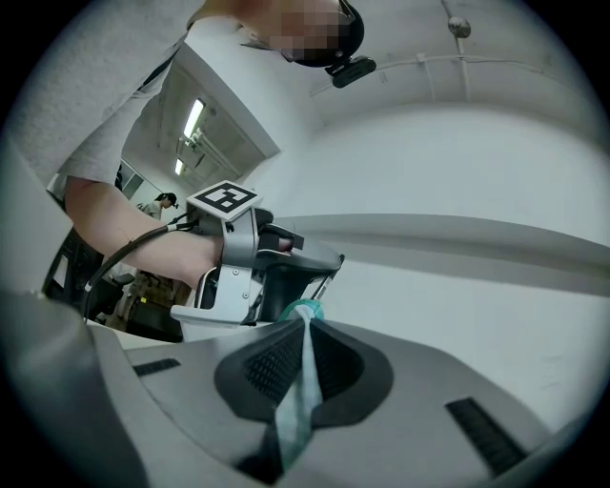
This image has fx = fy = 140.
Operator: Which is nearer to us in this shot, the spot at pixel (431, 273) or the spot at pixel (347, 227)?
Robot: the spot at pixel (431, 273)
Operator: Depth to the spot at pixel (376, 254), please.
Robot: 0.603 meters
Operator: Report the depth difference of the spot at pixel (294, 175) with respect to the spot at pixel (416, 183).
Robot: 0.539 meters
